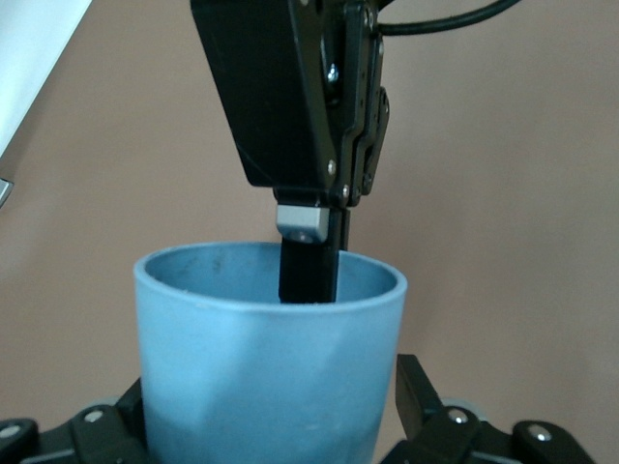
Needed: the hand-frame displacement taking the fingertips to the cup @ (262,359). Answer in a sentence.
Getting the fingertips onto the cup @ (262,359) requires moving 0.2 centimeters to the left, 3.6 centimeters up and 6.5 centimeters back.

